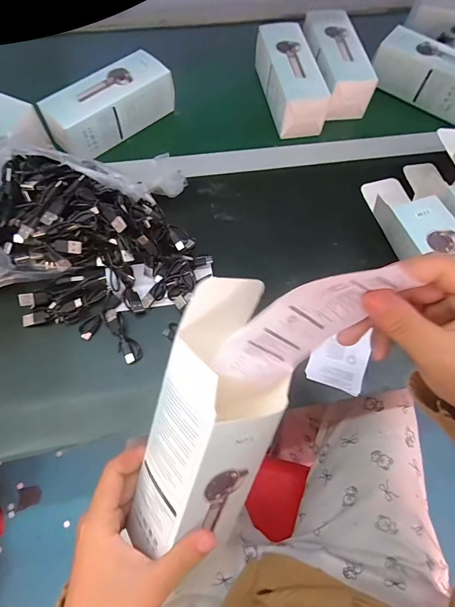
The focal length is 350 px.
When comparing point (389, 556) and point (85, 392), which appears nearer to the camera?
point (85, 392)

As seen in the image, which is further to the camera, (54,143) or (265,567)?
(54,143)

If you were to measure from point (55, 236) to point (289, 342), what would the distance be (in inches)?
10.83

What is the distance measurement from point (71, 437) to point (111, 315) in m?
0.125

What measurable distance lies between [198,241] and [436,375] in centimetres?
30.2

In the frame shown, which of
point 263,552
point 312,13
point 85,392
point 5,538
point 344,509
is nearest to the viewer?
point 85,392

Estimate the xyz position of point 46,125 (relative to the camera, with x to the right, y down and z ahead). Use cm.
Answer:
(-23.4, -23.1, 45.9)

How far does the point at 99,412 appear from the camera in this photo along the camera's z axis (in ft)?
1.139

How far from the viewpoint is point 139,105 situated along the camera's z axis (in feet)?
1.536

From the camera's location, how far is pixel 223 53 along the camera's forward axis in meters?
0.617

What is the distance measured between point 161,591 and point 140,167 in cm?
38.8

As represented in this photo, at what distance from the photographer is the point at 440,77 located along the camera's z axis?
0.489 metres

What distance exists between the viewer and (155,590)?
0.765 ft

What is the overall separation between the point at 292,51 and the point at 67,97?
30.5 centimetres

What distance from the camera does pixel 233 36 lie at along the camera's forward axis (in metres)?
0.611

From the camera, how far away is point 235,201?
0.442m

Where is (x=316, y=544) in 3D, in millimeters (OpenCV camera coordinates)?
(112, 303, 446)

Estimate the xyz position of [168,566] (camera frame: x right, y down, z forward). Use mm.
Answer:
(-39, 176, 236)

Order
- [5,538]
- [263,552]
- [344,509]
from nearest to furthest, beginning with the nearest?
[263,552]
[344,509]
[5,538]

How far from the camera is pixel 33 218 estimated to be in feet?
1.164

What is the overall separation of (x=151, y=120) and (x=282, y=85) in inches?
7.30

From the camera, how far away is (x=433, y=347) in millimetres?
186

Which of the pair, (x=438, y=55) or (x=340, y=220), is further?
(x=438, y=55)
